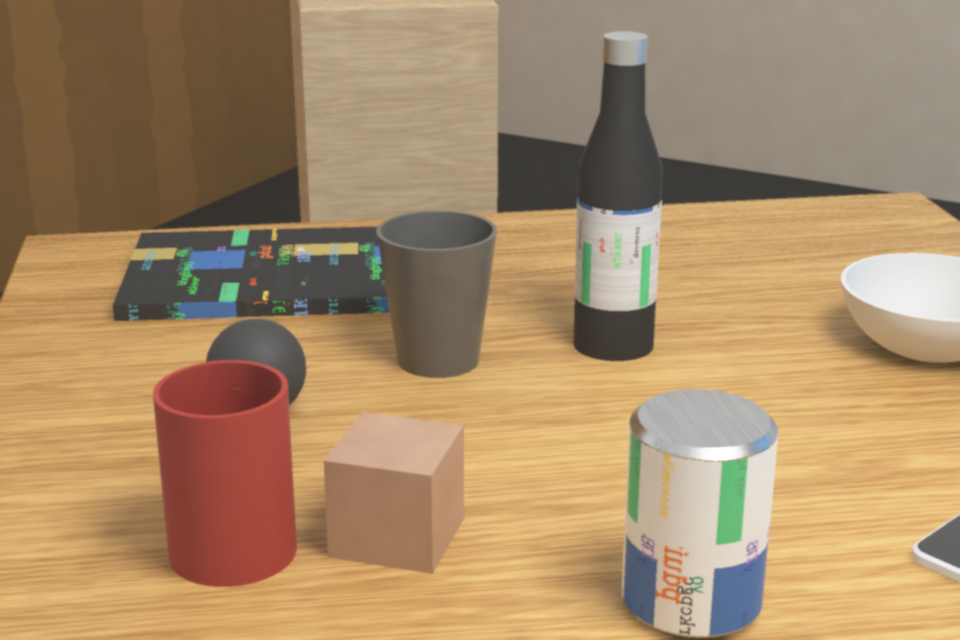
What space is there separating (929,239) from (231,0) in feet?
10.578

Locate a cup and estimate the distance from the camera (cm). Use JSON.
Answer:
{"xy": [437, 288], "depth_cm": 99.5}

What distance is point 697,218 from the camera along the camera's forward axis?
1352 millimetres

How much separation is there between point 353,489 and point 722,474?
20.7 centimetres

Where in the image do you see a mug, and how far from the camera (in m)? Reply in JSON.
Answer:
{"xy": [226, 472], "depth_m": 0.760}

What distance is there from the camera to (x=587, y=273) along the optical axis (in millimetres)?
1042

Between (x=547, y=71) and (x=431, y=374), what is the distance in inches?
153.97

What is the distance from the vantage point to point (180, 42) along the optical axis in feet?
13.268

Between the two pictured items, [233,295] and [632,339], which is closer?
[632,339]

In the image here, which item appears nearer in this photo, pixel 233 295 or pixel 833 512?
pixel 833 512

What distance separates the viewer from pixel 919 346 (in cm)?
102.5

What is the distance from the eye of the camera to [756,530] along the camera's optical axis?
0.725 m

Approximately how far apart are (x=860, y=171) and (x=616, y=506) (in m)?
3.757

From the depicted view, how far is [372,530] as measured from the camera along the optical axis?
0.799 metres

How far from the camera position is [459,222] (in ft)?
3.459

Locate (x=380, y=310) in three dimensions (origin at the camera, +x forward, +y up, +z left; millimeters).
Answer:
(1141, 7, 78)

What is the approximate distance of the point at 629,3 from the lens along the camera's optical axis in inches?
181.42

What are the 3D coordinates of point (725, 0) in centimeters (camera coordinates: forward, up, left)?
(444.9, 97.7, -75.1)

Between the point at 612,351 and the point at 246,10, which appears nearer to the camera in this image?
the point at 612,351
